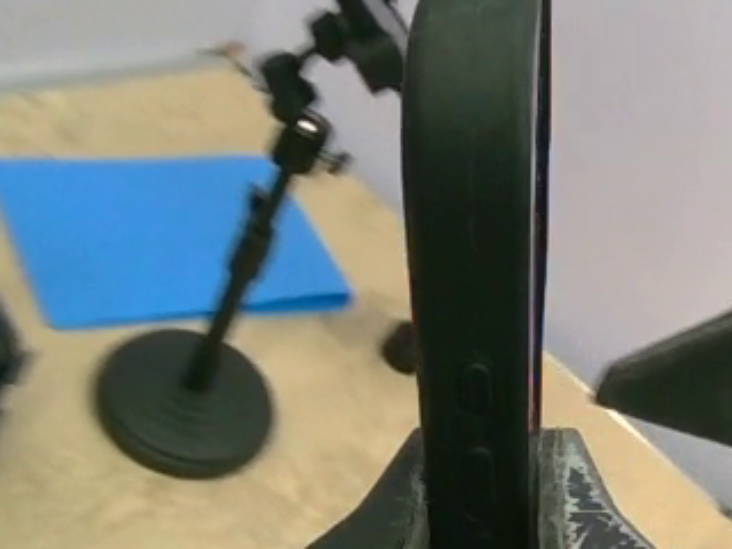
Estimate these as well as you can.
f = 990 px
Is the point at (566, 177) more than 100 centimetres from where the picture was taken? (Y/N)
N
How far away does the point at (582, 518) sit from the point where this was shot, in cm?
11.1 centimetres
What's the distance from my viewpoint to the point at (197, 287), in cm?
72.4 centimetres
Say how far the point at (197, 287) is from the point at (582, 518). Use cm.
62.9 centimetres
